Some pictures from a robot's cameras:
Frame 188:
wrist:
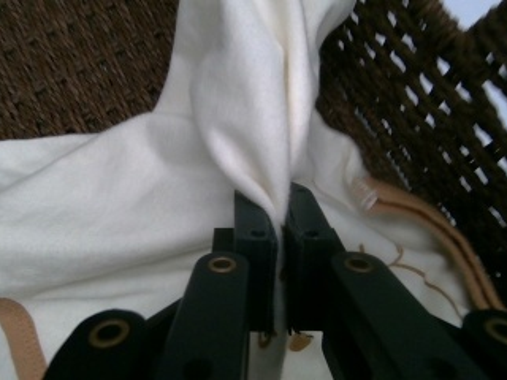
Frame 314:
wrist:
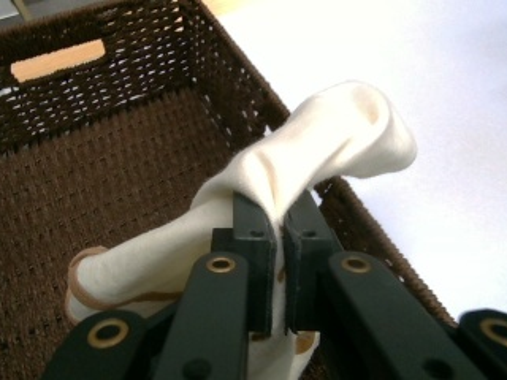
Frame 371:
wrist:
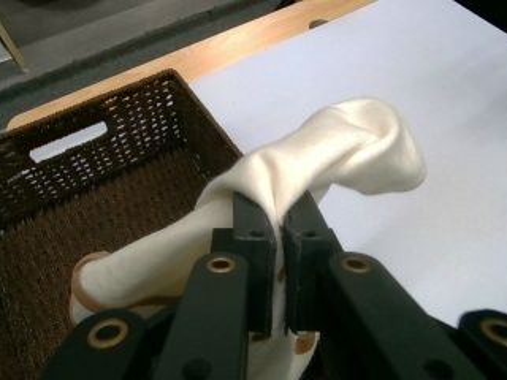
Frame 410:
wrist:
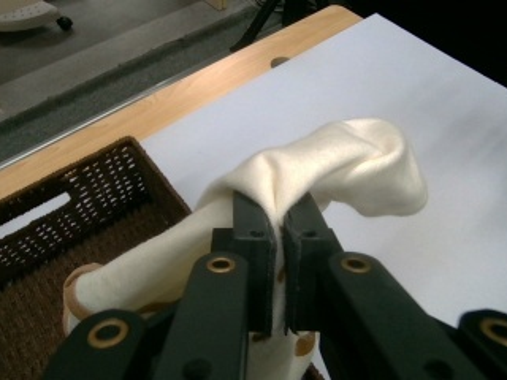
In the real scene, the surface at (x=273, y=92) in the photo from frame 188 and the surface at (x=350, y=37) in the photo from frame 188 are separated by 0.085 m, point to point.
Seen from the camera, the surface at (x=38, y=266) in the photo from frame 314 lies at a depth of 0.279 m.
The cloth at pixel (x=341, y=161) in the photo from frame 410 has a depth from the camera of 0.116 m.
